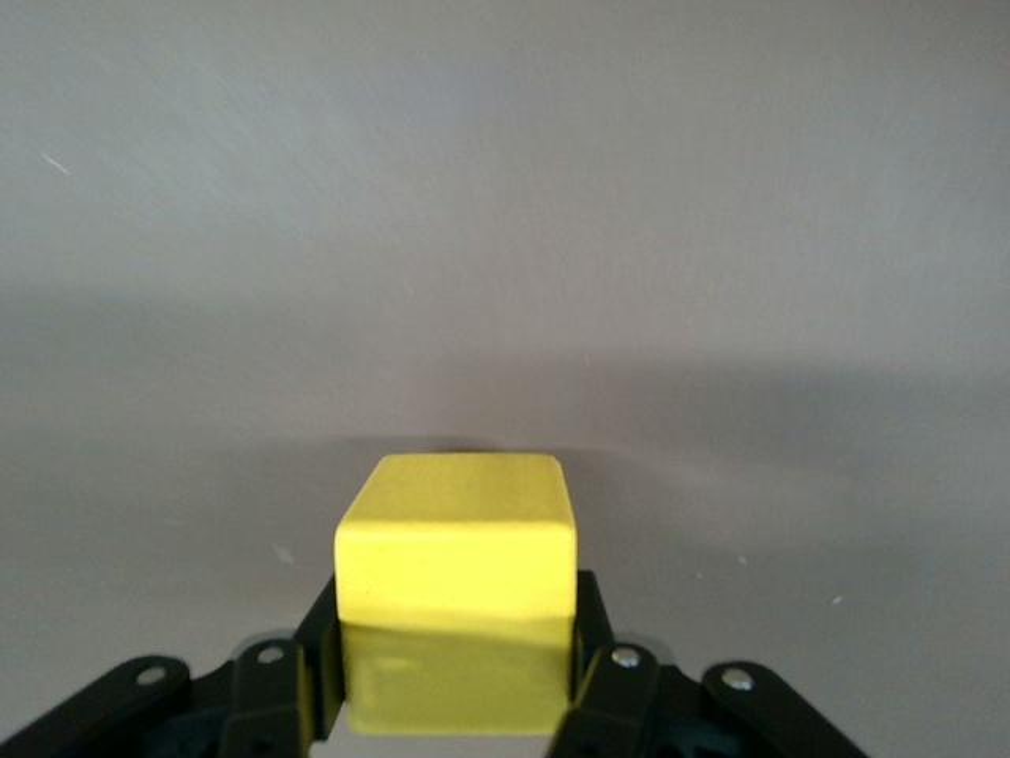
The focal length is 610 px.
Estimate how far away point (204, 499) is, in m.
0.21
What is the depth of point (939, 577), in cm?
20.6
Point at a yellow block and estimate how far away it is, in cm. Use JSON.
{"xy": [453, 548], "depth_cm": 12.8}
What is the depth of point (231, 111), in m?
0.18
